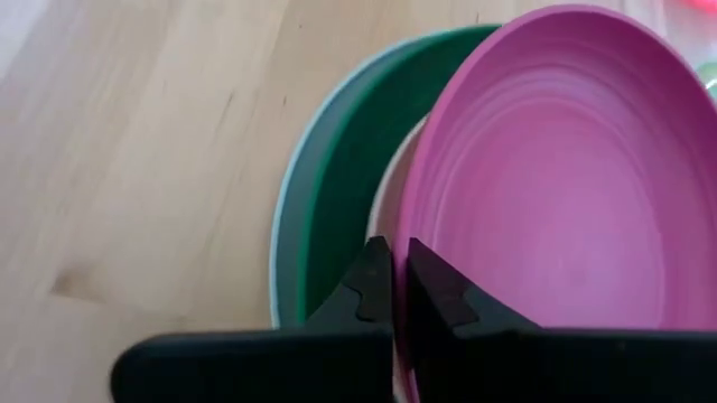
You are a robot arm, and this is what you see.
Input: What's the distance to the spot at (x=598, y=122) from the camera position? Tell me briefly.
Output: The spot at (x=598, y=122) appears at a camera distance of 16.3 cm.
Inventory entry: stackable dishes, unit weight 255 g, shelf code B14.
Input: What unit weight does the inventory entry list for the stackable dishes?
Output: The listed unit weight is 255 g.
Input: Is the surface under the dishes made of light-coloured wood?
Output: Yes, it looks like light wood.
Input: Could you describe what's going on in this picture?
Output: A dark gripper is closed around the rim of a pink dish, seen from above. Other dishes, including a dark green one, sit beneath it on a light wooden surface. Part of something brightly coloured shows at the upper right edge.
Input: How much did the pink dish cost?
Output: I can't tell its price from the photo.
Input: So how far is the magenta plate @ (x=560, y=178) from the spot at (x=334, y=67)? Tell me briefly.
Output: Straight-line distance, the magenta plate @ (x=560, y=178) to the spot at (x=334, y=67): 12.0 cm.
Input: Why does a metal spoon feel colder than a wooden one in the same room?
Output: Metal conducts heat away from your hand faster than wood does.
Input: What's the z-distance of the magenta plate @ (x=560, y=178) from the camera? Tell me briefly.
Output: The distance between the lens and the magenta plate @ (x=560, y=178) is 15.4 cm.
